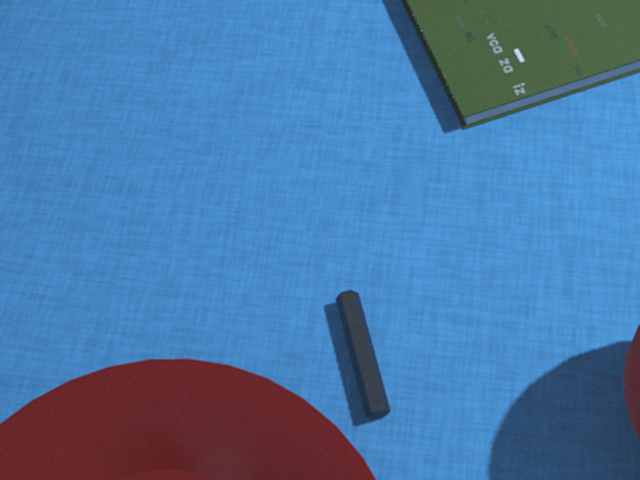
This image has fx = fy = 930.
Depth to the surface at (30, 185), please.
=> 40.4 centimeters
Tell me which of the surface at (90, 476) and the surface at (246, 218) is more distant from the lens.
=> the surface at (246, 218)
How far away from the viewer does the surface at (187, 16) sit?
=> 44.0 centimeters
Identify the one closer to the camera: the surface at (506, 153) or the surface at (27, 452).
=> the surface at (27, 452)
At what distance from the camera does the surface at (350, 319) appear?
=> 34.9 centimeters
